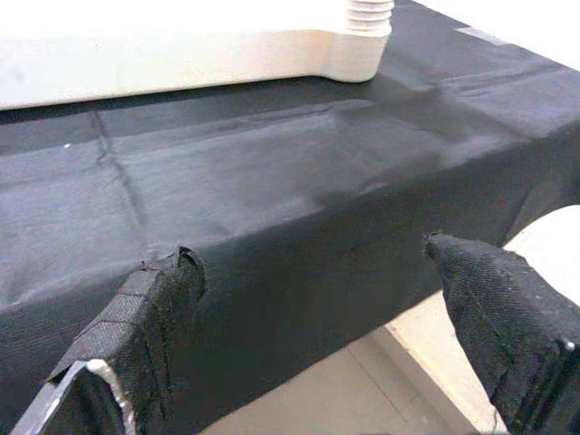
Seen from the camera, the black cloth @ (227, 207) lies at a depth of 16.5 centimetres.
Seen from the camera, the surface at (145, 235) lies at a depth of 14.8 centimetres.
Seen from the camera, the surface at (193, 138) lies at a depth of 20.3 centimetres.
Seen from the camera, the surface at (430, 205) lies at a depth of 21.4 centimetres.
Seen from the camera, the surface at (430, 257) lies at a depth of 10.3 centimetres.
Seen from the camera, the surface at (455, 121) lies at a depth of 25.4 centimetres.
